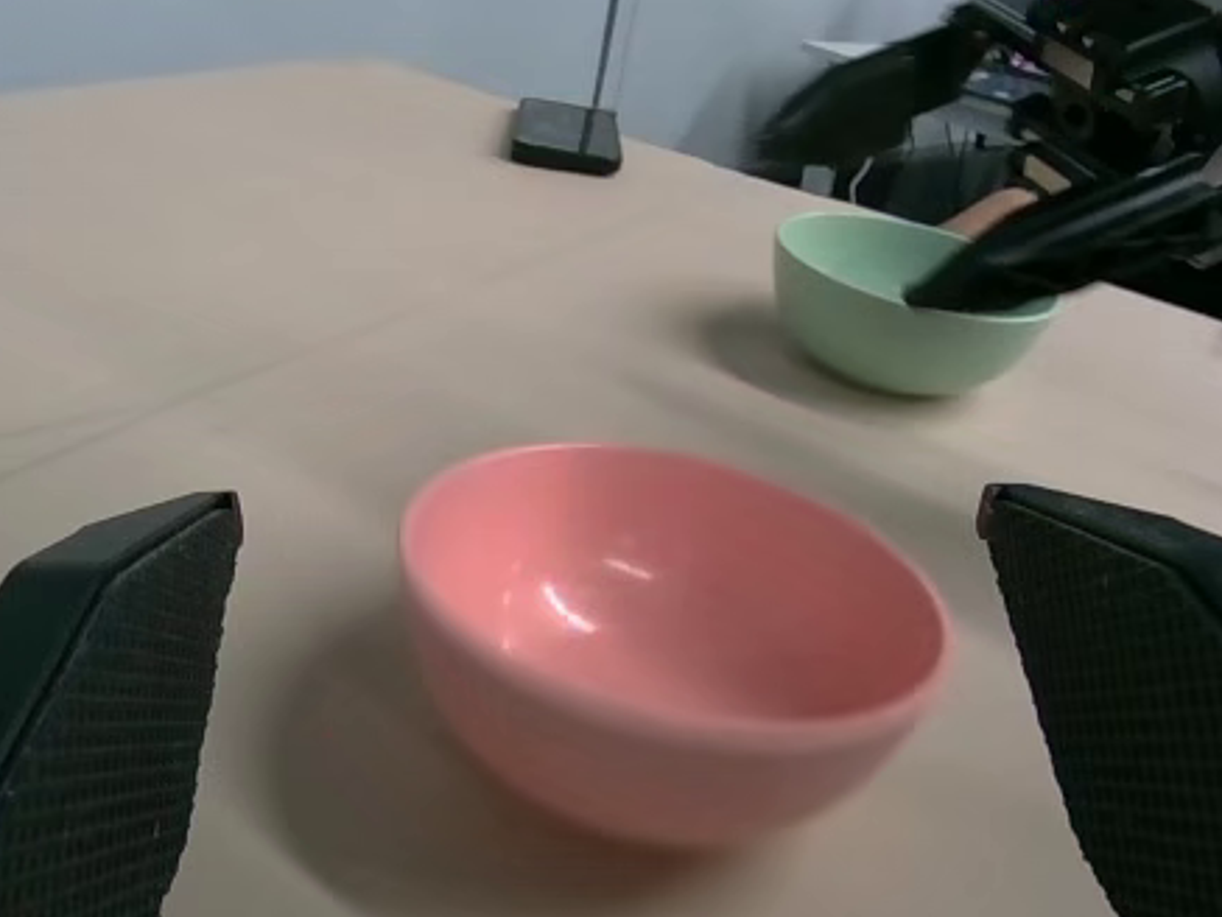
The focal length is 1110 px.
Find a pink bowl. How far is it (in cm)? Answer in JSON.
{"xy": [678, 630], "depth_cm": 30.8}
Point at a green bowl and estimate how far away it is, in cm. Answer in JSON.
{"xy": [879, 336], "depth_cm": 47.0}
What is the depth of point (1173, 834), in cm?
7.4
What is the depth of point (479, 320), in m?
0.508
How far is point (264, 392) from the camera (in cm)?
42.1
